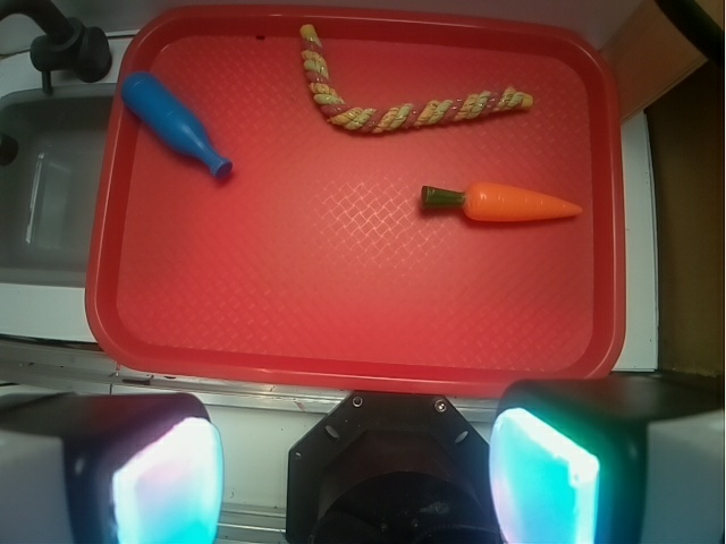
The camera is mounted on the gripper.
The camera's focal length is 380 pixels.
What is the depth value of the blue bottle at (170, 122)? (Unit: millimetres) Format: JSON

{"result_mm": 283}

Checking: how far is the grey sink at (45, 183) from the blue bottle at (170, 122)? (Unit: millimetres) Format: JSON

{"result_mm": 150}

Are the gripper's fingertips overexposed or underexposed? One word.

Overexposed

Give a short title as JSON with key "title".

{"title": "Toy Items on a Red Tray"}

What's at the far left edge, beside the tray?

A grey sink

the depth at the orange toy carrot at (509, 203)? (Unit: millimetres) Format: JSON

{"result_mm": 285}

